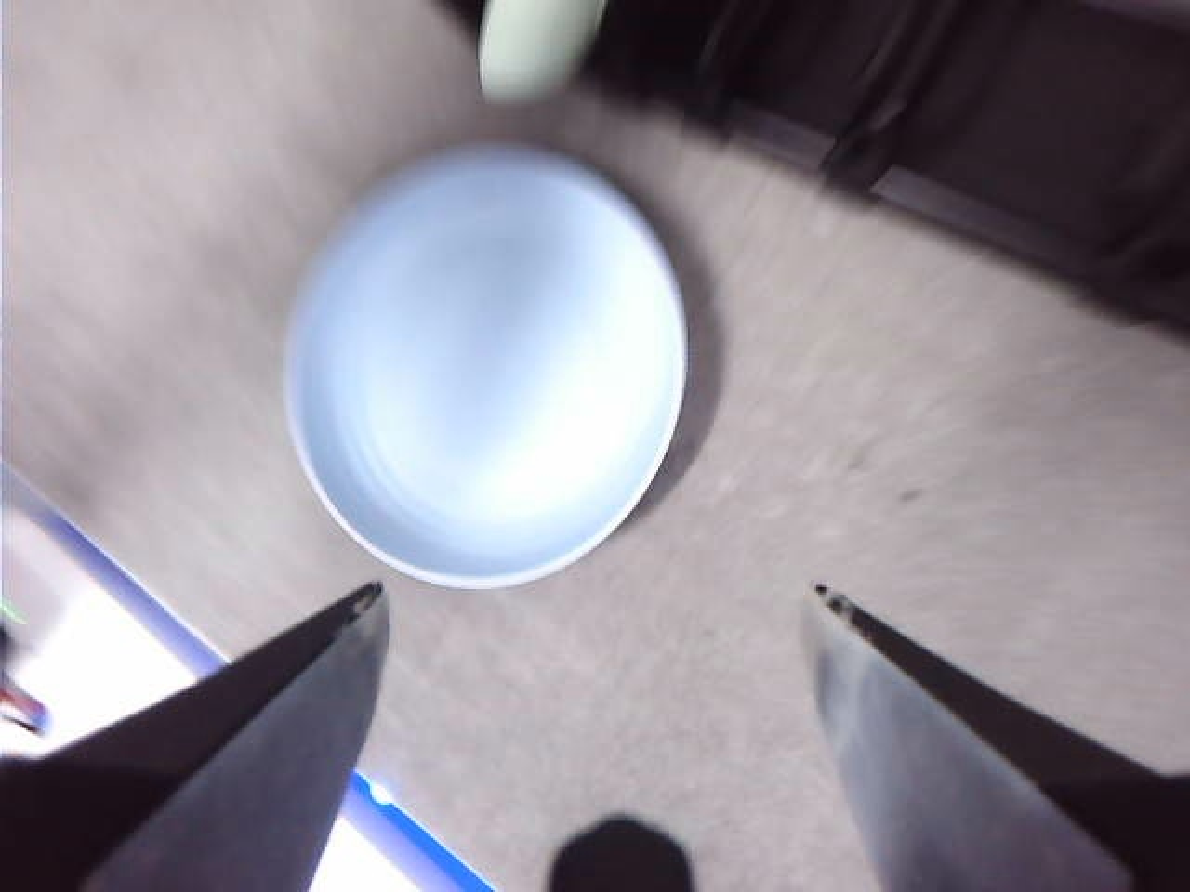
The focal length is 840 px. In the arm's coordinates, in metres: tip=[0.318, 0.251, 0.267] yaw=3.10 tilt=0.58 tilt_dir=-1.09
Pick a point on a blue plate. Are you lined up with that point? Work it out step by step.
Blue plate: pixel (488, 363)
Spot straight below the gripper: (785, 582)
Gap right in the image ≈ -0.139 m
Gap up in the image ≈ 0.100 m
Image right, in the arm's axes = (cos(yaw), sin(yaw)) = (cos(3.10), sin(3.10)) = (-0.999, 0.042)
Image up, in the arm's axes = (-sin(yaw), cos(yaw)) = (-0.042, -0.999)
Move = gap right × image right + gap up × image up = -0.139 × (-0.999, 0.042) + 0.100 × (-0.042, -0.999) = (0.135, -0.106) m
New position = tip + move = (0.318, 0.251) + (0.135, -0.106) = (0.453, 0.145) m
Distance to move = √(0.135² + (-0.106)²) = 0.172 m
Lined up (within 0.02 m)? 0.172 ≥ 0.02, so no
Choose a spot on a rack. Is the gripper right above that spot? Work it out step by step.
Rack: pixel (967, 112)
Spot straight below the gripper: (785, 582)
Gap right in the image ≈ 0.076 m
Gap up in the image ≈ 0.192 m
Image right, in the arm's axes = (cos(yaw), sin(yaw)) = (cos(3.10), sin(3.10)) = (-0.999, 0.042)
Image up, in the arm's axes = (-sin(yaw), cos(yaw)) = (-0.042, -0.999)
Move = gap right × image right + gap up × image up = 0.076 × (-0.999, 0.042) + 0.192 × (-0.042, -0.999) = (-0.084, -0.189) m
New position = tip + move = (0.318, 0.251) + (-0.084, -0.189) = (0.234, 0.062) m
Distance to move = √((-0.084)² + (-0.189)²) = 0.207 m
Lined up (within 0.02 m)? 0.207 ≥ 0.02, so no
